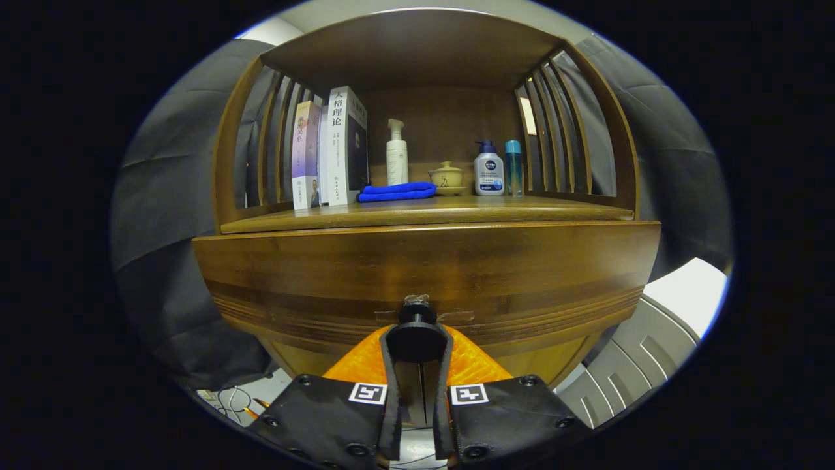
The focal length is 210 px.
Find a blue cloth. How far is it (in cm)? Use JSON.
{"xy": [419, 190], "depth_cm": 37.6}
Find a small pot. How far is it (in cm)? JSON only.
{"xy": [445, 177], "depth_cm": 42.3}
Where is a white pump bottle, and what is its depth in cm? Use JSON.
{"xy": [395, 145], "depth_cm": 39.7}
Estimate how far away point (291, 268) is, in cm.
16.0
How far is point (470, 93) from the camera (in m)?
0.437
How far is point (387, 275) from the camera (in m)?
0.160
